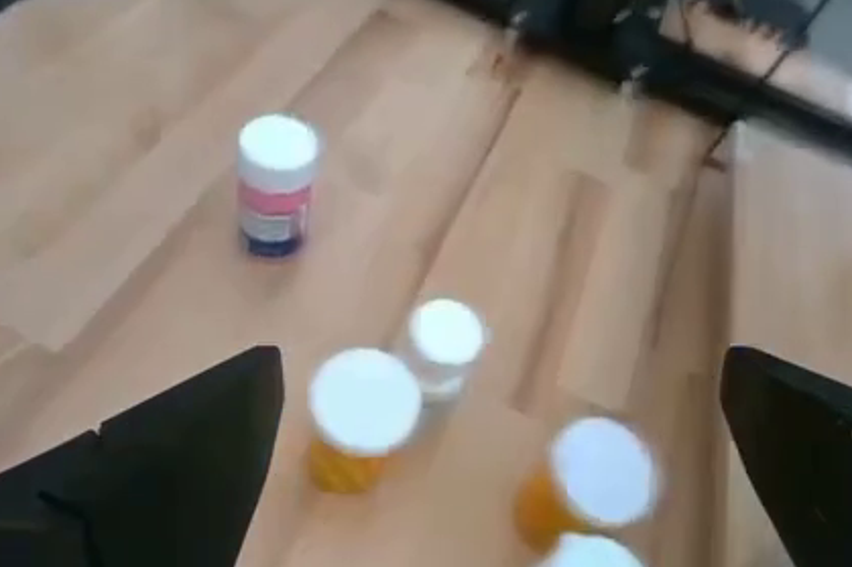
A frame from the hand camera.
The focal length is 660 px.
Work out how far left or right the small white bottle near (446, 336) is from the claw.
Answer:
12 mm to the left.
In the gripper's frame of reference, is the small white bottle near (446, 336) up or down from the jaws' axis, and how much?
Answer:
79 mm down.
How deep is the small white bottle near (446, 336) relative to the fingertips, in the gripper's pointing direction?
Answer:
167 mm.
